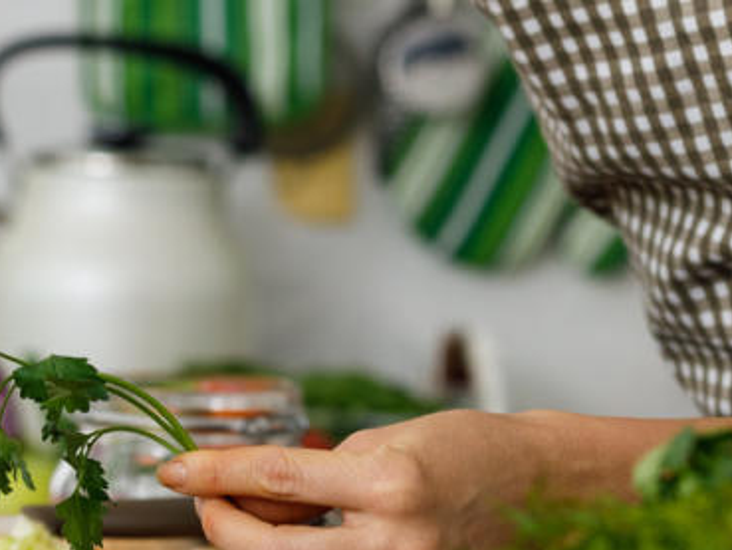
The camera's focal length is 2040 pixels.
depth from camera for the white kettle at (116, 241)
around 133.2 centimetres
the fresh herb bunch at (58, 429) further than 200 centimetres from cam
no
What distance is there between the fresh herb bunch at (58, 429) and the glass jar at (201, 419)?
around 15.0 centimetres
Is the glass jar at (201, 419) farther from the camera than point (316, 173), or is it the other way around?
point (316, 173)
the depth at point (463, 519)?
around 65.8 centimetres
